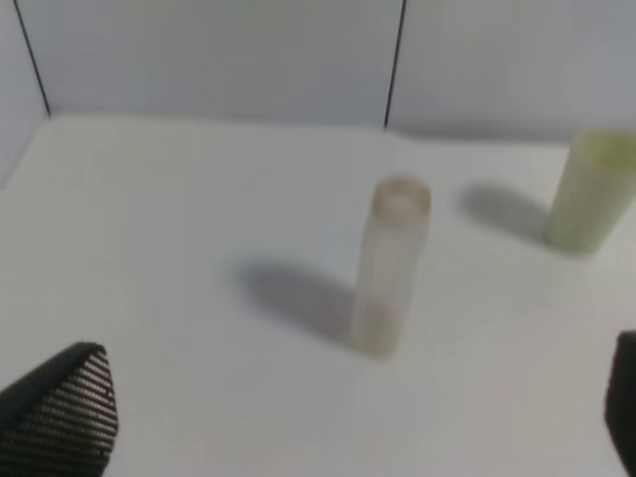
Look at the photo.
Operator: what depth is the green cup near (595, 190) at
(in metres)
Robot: Roughly 0.548 meters.
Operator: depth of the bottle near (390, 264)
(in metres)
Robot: It's about 0.409 meters away.
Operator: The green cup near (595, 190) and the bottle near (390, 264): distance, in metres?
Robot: 0.251 meters or so.
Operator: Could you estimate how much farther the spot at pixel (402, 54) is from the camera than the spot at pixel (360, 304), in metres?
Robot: By about 0.245 meters.
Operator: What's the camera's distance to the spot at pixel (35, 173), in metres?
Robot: Estimated at 0.652 meters.
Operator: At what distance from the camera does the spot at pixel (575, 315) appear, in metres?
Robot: It's about 0.538 meters away.
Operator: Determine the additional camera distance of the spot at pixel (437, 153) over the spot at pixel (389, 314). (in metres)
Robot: I'd say 0.293 meters.
